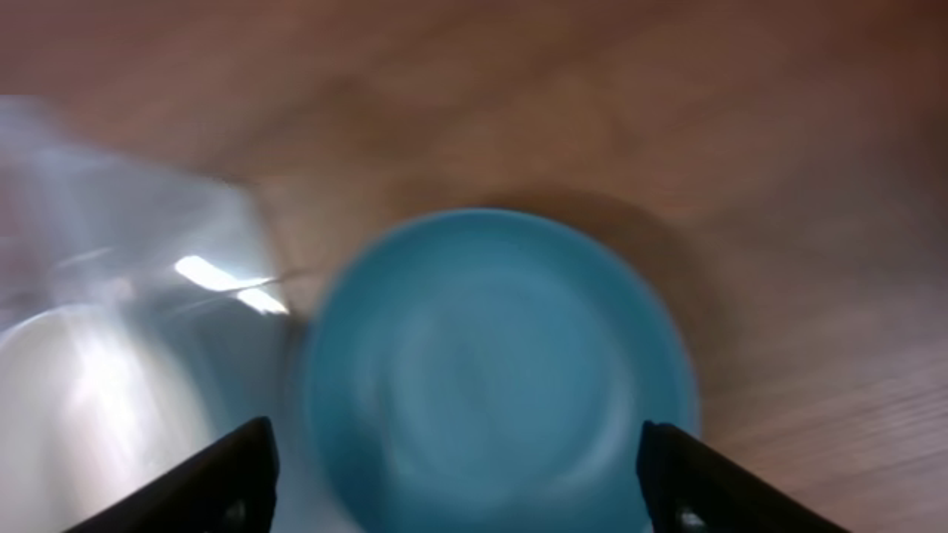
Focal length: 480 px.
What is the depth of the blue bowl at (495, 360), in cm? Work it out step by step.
Actual size ≈ 21.3 cm
Edge pixels: (302, 370), (691, 370)
Apparent size = 691 - 302 = 389 px
Depth = focal length × actual size / apparent size = 480 × 21.3 / 389 = 26.3 cm
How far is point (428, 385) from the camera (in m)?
0.29
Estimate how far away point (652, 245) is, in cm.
25.8
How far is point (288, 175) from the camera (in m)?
0.30
